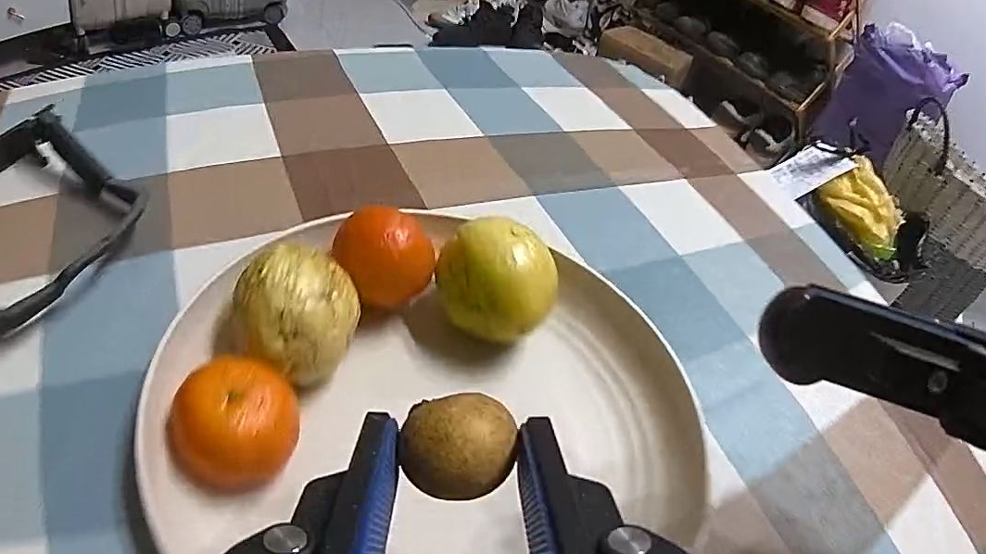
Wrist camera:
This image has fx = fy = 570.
Question: A cursor meant for the bright orange located at column 233, row 415 was placed on the smooth yellow-green fruit located at column 496, row 269 by mistake. Which direction, as seen in this photo, corrects it: right or left?
Answer: left

Question: Suppose the smooth yellow-green fruit located at column 496, row 269 slid a tiny bit right within the picture. Would its on-screen distance from the bright orange located at column 233, row 415 grow?
Answer: yes

Question: Using the usual image convention with the origin at the top-left corner, which has a smaller row index: the smooth yellow-green fruit located at column 496, row 269 or the bright orange located at column 233, row 415?
Answer: the smooth yellow-green fruit

